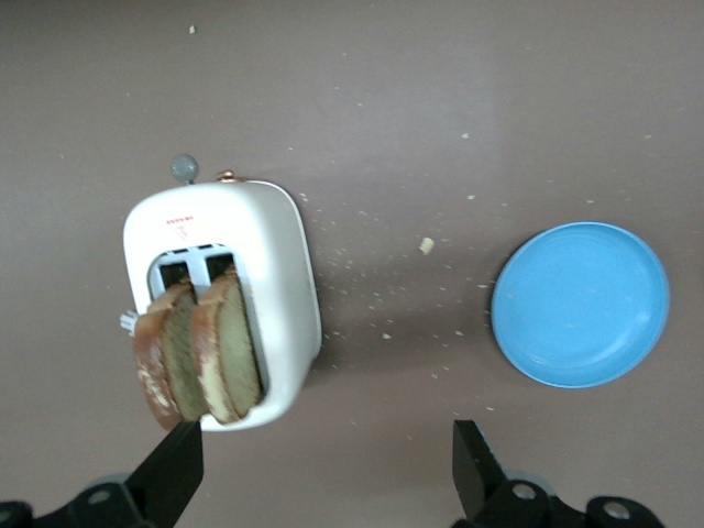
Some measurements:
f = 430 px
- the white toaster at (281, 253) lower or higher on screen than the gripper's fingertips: Higher
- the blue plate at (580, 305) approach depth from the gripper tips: 34.4 centimeters
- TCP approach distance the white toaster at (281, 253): 22.5 centimeters
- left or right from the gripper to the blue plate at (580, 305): Right
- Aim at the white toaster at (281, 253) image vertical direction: Up
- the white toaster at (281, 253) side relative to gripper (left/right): Left
